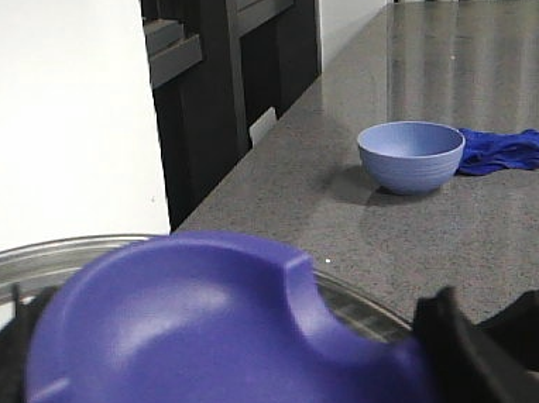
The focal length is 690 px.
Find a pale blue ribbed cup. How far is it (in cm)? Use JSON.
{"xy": [409, 158], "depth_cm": 90.6}
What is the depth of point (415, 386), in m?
0.10
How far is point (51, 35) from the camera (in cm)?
63.2
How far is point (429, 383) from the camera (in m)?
0.10
